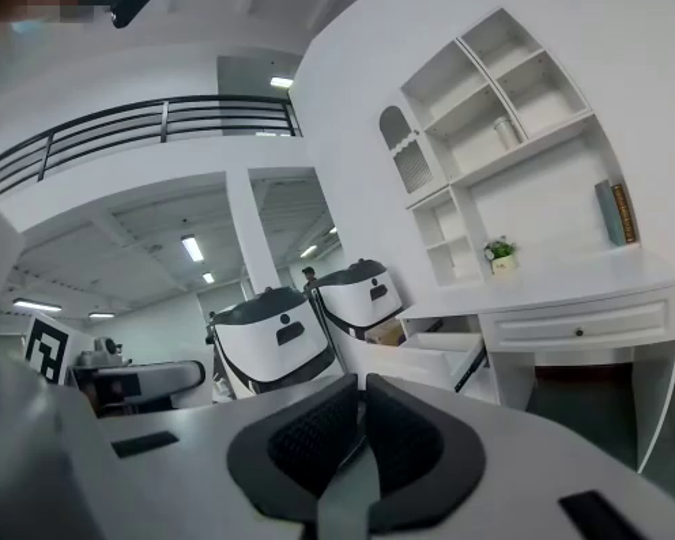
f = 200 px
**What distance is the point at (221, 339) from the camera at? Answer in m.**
0.997 metres.

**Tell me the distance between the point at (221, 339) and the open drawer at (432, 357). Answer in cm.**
101.4 centimetres.

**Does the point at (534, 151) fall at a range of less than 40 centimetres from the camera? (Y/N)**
N.

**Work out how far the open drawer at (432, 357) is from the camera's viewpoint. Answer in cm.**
47.7 centimetres.

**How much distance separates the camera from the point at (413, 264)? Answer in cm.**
146.8 centimetres.

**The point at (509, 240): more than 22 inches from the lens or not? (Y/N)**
Y.

